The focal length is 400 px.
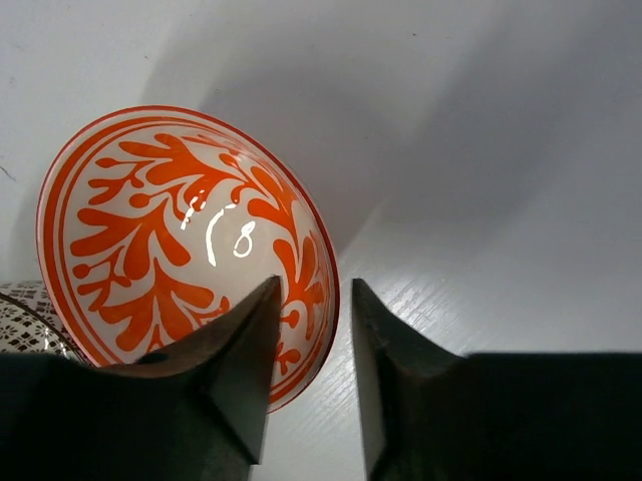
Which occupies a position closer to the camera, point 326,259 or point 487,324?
point 326,259

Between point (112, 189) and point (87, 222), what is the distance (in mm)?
17

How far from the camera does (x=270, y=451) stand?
0.734 ft

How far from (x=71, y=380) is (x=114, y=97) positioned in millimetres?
187

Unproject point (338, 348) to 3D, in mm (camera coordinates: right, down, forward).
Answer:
(5, 54, 193)

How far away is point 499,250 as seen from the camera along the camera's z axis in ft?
0.534

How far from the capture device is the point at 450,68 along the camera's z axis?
14.8cm

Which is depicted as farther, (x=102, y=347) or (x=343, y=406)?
(x=343, y=406)

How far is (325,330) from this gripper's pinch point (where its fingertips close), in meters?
0.021

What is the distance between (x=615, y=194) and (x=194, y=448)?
163 mm

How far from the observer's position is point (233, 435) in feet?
0.248

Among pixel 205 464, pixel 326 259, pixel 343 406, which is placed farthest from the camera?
pixel 343 406

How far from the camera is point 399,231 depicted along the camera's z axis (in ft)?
0.559

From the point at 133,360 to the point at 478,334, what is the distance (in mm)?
148

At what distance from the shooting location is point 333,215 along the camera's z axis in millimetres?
175

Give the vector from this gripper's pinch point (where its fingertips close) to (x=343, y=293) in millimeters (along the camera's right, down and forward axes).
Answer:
(12, 7, 36)

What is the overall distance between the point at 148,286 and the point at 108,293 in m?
0.017

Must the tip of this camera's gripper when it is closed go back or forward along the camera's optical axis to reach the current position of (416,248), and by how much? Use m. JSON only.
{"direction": "forward", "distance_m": 0.021}

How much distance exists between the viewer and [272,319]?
0.398 ft

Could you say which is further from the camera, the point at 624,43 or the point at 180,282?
the point at 180,282

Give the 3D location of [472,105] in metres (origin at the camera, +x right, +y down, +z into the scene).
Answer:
(0.055, -0.051, 0.150)

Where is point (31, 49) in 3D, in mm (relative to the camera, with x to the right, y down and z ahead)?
(-144, -91, 188)

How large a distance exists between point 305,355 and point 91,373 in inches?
4.35

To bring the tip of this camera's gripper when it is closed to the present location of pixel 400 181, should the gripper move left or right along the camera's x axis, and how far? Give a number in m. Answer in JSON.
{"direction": "right", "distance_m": 0.035}

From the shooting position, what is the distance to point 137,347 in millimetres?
166

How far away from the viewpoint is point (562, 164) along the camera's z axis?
0.148 m

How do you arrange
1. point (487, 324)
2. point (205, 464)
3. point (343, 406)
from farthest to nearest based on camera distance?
point (343, 406) > point (487, 324) > point (205, 464)
